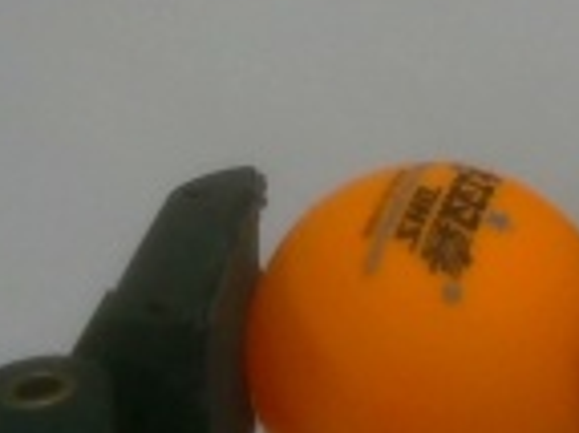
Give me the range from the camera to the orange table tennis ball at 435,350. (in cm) 6.9 cm
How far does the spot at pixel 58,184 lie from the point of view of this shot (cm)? 21.3 cm
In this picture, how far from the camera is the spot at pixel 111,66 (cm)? 23.4 cm
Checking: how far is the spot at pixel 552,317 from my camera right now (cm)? 7.2 cm
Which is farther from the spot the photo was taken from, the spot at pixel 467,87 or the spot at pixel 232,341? The spot at pixel 467,87
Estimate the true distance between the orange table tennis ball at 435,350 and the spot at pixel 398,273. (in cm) 0.7 cm
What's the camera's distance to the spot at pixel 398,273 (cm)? 7.1 cm
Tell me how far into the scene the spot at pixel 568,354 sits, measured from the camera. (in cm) 7.3 cm
